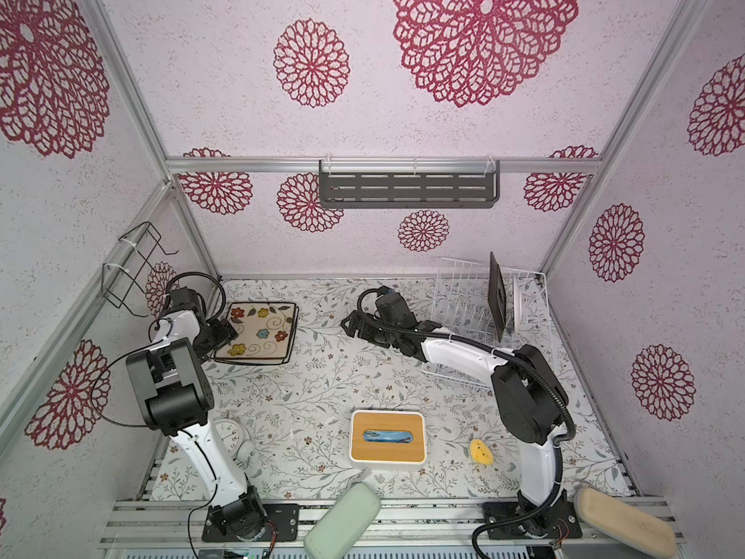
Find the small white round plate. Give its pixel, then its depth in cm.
(518, 301), 98.9 cm
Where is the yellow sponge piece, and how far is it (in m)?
(479, 452), 0.833 m
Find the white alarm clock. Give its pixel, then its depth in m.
(235, 437), 0.837 m
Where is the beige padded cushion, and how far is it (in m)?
(604, 513), 0.748 m
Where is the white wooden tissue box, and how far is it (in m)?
(376, 437), 0.854 m
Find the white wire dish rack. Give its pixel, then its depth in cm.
(506, 310), 107.2 cm
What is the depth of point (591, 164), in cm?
94.8
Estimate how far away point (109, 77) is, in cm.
75.3
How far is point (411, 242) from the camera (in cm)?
118.5
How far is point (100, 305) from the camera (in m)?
0.697
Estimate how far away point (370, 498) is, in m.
0.754
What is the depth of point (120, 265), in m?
0.744
